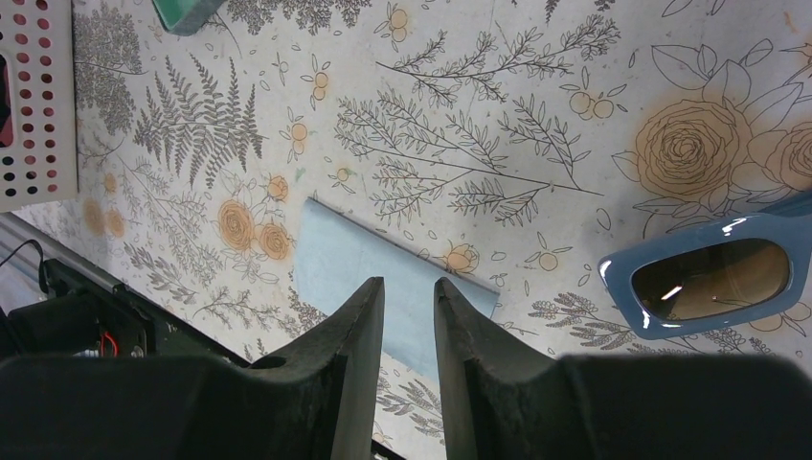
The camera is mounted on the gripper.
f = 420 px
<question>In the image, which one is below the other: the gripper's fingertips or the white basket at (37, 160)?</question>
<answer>the gripper's fingertips</answer>
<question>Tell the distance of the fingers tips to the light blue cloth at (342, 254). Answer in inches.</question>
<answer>5.1 inches</answer>
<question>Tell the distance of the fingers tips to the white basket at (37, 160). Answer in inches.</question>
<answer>16.6 inches</answer>
